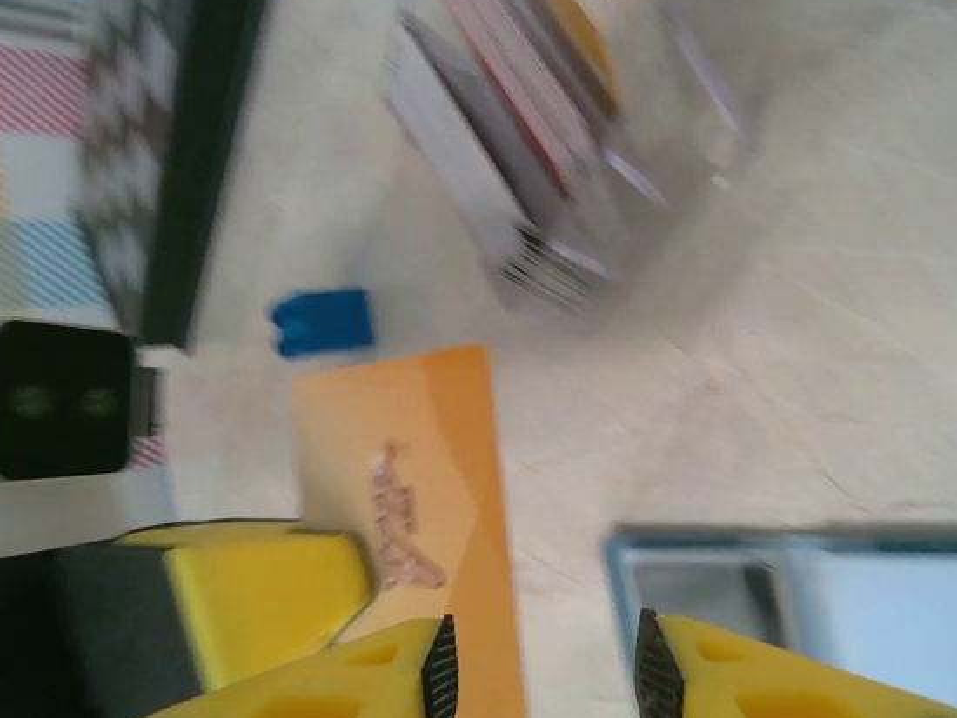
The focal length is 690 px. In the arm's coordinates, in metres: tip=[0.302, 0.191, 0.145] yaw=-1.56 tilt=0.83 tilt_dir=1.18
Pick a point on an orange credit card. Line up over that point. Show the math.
Orange credit card: pixel (423, 532)
Where the gripper would land: (891, 461)
Error right in the image ≈ -0.057 m
Error up in the image ≈ -0.003 m
Image right, in the arm's axes = (cos(yaw), sin(yaw)) = (cos(-1.56), sin(-1.56)) = (0.011, -1.000)
Image up, in the arm's axes = (-sin(yaw), cos(yaw)) = (1.000, 0.011)
Move = error right * image right + error up * image up = -0.057 * (0.011, -1.000) + (-0.003) * (1.000, 0.011) = (-0.004, 0.057) m
Target = tip + move = (0.302, 0.191) + (-0.004, 0.057) = (0.298, 0.248) m
Length of the move = sqrt((-0.004)^2 + 0.057^2) = 0.057 m
Lined up already (within 0.02 m)? 0.057 >= 0.02, so no
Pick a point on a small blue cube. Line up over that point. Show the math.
Small blue cube: pixel (321, 320)
Where the gripper would land: (891, 461)
Error right in the image ≈ -0.258 m
Error up in the image ≈ 0.033 m
Image right, in the arm's axes = (cos(yaw), sin(yaw)) = (cos(-1.56), sin(-1.56)) = (0.011, -1.000)
Image up, in the arm's axes = (-sin(yaw), cos(yaw)) = (1.000, 0.011)
Move = error right * image right + error up * image up = -0.258 * (0.011, -1.000) + 0.033 * (1.000, 0.011) = (0.030, 0.258) m
Target = tip + move = (0.302, 0.191) + (0.030, 0.258) = (0.332, 0.449) m
Length of the move = sqrt(0.030^2 + 0.258^2) = 0.260 m
Lined up already (within 0.02 m)? 0.260 >= 0.02, so no
